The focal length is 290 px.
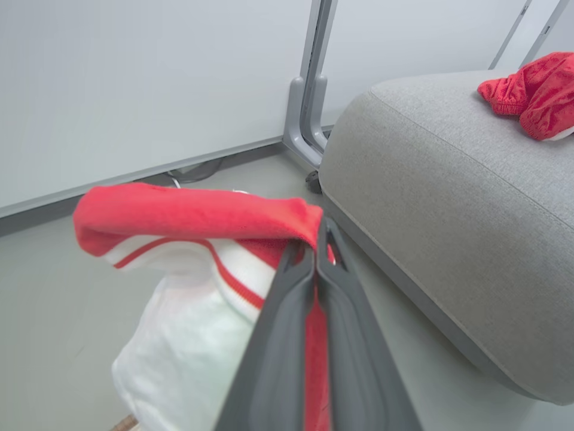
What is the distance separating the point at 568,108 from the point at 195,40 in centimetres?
59.8

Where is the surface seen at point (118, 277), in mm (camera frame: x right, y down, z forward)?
(-303, 112, 564)

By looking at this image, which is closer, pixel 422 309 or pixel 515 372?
pixel 515 372

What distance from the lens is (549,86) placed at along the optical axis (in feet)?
1.07

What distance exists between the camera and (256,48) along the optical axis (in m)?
0.61

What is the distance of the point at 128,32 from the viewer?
0.47 metres

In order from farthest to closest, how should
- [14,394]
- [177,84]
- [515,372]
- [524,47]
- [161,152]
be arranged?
[524,47] > [161,152] > [177,84] > [14,394] > [515,372]

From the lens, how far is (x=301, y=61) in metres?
0.69

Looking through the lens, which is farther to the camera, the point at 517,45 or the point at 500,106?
the point at 517,45

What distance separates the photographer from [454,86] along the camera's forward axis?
48.1cm

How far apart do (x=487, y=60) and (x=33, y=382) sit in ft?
5.64

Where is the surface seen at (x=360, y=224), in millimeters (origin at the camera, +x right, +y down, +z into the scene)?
(141, 17, 549)

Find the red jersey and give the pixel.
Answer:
(192, 216)

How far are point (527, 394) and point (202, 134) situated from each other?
759 millimetres

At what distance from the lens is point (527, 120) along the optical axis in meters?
0.36

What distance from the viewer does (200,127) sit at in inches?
26.10

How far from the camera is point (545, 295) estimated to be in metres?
0.31

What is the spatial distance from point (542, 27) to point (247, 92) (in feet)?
3.93
